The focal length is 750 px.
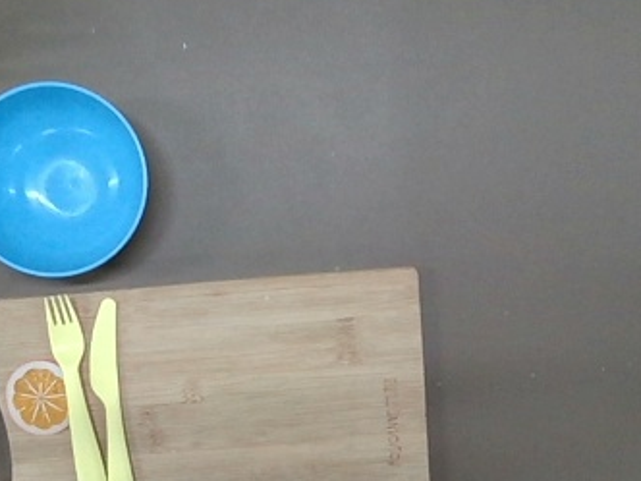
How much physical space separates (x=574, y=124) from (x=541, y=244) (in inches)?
3.66

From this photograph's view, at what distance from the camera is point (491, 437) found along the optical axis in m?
0.589

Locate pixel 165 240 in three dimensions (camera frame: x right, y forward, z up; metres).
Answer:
(-0.120, 0.571, -0.001)

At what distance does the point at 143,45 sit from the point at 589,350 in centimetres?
41.5

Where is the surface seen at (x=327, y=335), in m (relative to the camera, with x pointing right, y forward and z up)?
(0.005, 0.566, -0.072)

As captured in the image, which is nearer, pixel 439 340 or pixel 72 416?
pixel 72 416

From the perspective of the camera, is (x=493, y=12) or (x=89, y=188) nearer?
(x=89, y=188)

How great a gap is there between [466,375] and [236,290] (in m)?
0.191

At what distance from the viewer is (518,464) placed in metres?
0.591

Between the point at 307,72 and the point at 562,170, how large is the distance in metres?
0.208

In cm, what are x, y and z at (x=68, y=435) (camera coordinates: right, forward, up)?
(-19.3, 54.8, -14.9)

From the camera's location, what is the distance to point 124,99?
568mm

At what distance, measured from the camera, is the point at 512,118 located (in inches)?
23.23

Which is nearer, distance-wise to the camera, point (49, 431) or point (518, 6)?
point (49, 431)

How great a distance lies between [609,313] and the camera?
1.954 feet

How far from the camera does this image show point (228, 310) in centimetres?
56.1

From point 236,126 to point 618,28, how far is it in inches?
11.64

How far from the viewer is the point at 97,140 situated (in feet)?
1.793

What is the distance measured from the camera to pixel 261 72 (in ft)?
1.890

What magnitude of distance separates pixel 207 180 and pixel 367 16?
0.560 ft

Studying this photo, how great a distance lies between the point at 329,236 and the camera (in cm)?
58.0
